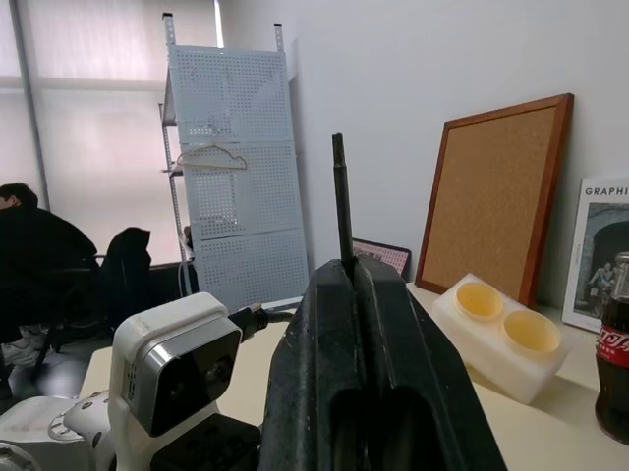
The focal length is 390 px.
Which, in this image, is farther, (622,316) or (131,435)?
(622,316)

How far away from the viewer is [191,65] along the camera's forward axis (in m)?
1.447

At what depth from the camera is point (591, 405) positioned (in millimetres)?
412

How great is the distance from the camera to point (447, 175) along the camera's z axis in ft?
2.814

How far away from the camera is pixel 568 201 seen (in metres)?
0.652

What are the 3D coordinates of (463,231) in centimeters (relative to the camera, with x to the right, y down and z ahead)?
(32.0, -1.1, 80.1)

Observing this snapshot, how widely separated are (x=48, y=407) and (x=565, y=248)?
744mm

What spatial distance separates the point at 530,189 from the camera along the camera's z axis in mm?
669

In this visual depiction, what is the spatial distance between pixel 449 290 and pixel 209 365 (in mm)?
405

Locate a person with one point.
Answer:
[29, 266]

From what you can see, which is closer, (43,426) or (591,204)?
(43,426)

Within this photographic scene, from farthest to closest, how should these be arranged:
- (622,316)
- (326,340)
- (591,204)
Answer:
(591,204) → (622,316) → (326,340)

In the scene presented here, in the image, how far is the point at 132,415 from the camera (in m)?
0.153

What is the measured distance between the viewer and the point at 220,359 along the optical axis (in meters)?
0.162

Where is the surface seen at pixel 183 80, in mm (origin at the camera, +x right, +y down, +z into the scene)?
(-471, -583, 1443)

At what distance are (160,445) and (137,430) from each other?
14 millimetres

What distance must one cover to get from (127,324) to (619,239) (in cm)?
66.3

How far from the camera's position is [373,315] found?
2.78 inches
